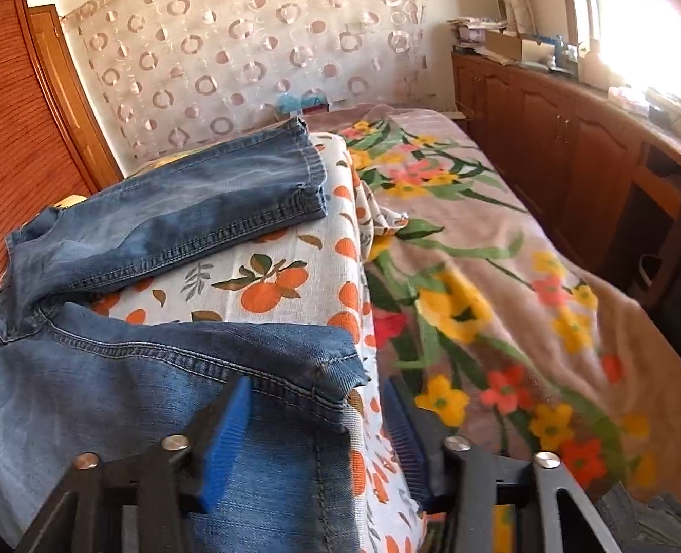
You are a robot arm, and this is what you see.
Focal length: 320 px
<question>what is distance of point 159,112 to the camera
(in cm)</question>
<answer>168.7 cm.</answer>
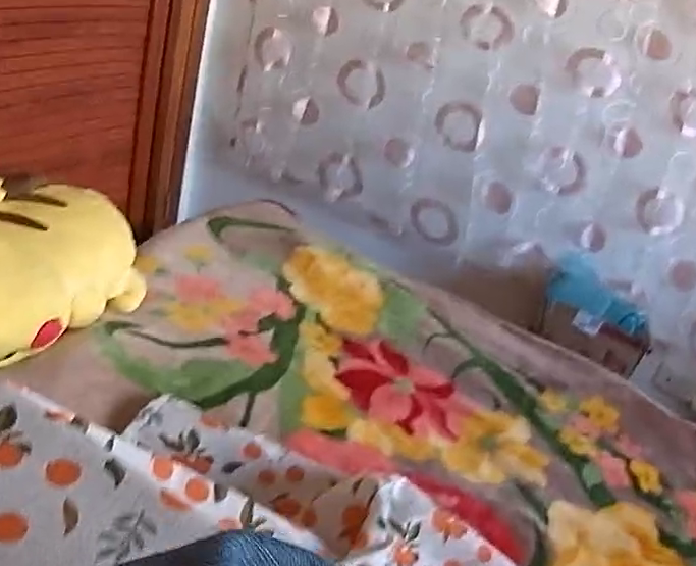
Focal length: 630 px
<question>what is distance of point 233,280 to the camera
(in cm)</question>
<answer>109.8 cm.</answer>
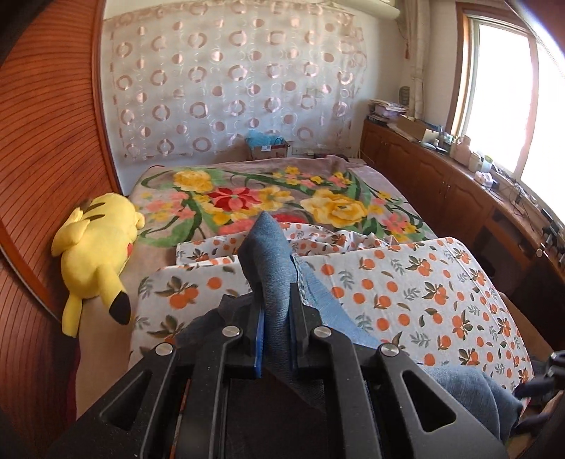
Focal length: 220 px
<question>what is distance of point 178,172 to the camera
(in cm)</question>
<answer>100.4 cm.</answer>
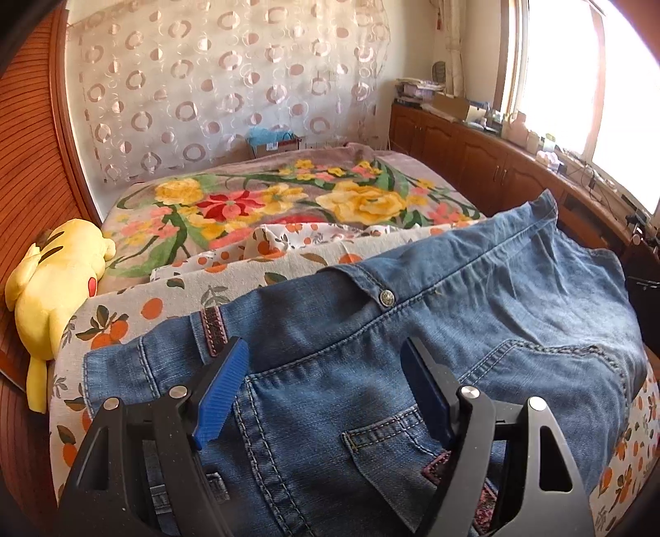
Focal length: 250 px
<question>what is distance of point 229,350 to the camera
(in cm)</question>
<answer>9.8 cm.</answer>
